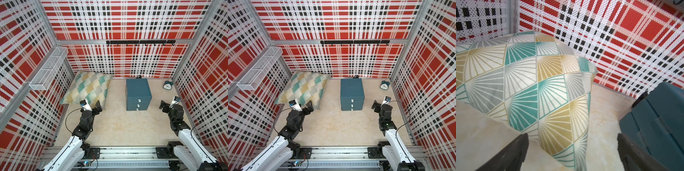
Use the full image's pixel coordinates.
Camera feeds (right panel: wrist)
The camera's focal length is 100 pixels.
Prompt: Ignoring left-right and up-down, how far ahead of the fingers along the tool axis is the patterned pillow located at x=522, y=88 (meters)? Format: JSON
Response: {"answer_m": 0.117}

Prompt: From the jaws, how far left or right is the patterned pillow located at x=522, y=88 (meters)? Format: JSON Count right as positive.
Response: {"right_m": -0.105}

